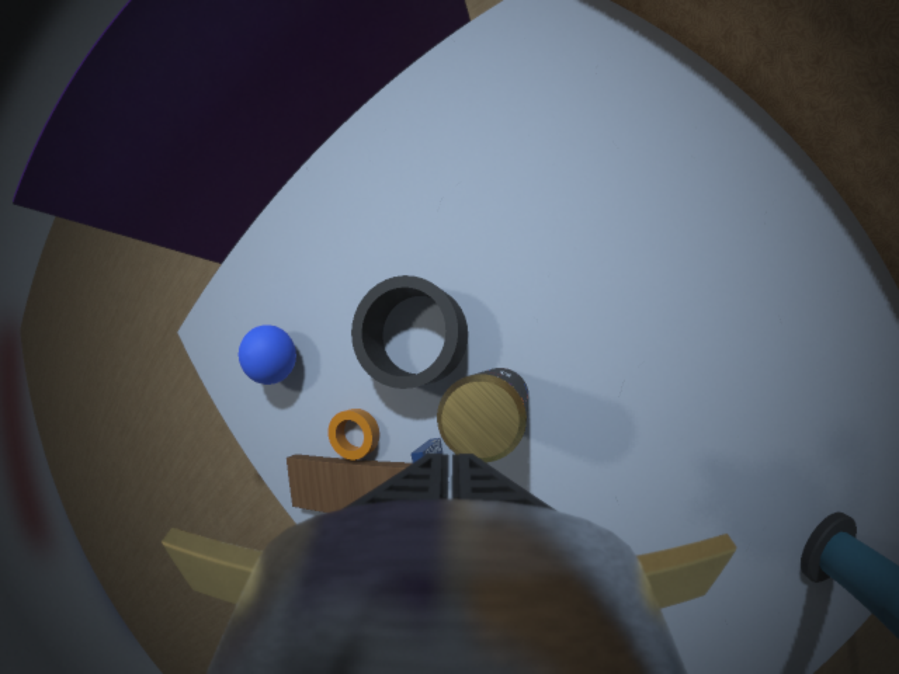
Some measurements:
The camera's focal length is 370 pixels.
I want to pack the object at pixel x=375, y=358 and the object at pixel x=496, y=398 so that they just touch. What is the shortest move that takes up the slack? Around 0.9 inches
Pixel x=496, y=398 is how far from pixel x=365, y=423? Around 7.2 inches
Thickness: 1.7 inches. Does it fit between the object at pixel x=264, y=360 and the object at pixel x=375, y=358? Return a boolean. True
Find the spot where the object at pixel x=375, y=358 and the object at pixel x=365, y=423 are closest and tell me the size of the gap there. Around 1.8 inches
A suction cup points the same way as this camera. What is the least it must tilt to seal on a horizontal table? Around 13°
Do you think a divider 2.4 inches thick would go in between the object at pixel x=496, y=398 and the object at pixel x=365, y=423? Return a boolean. True
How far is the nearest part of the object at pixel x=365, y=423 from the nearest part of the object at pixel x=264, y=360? Around 2.6 inches
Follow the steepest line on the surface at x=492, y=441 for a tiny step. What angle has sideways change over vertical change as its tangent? Around 90°
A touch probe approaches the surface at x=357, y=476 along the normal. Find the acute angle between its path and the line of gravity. Around 0°
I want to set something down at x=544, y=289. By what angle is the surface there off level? Around 0°
